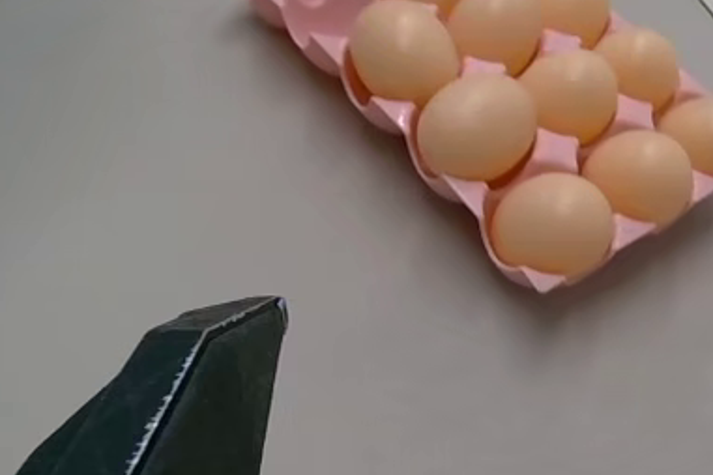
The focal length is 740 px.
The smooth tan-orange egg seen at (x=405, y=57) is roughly 4 centimetres across.
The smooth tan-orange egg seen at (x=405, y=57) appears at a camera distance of 29 centimetres.
